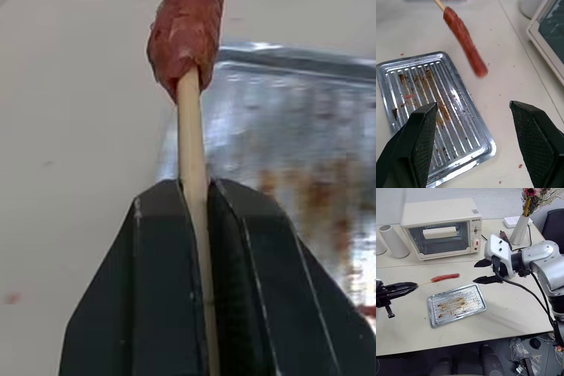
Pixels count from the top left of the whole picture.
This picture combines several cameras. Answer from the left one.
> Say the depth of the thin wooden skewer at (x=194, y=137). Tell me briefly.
Roughly 11.0 centimeters.
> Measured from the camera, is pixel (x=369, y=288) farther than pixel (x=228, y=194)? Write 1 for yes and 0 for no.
1
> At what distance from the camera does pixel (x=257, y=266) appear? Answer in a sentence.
I'd say 7.1 centimeters.
